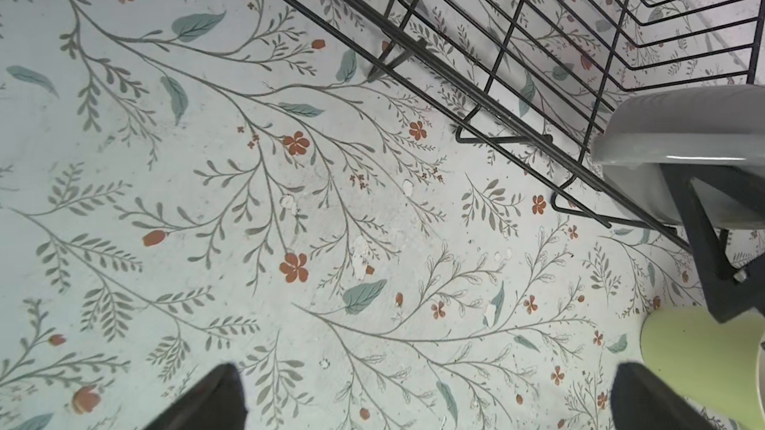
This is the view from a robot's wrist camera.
(1) what correction lines the end effector up with the grey mug? horizontal and vertical
A: right: 14.3 cm, up: 0.3 cm
B: left: 14.3 cm, up: 0.3 cm
Solution: A
(2) How far forward along the tool axis does the grey mug sit relative to the gripper's fingertips?
A: 19.2 cm
B: 10.6 cm
Solution: B
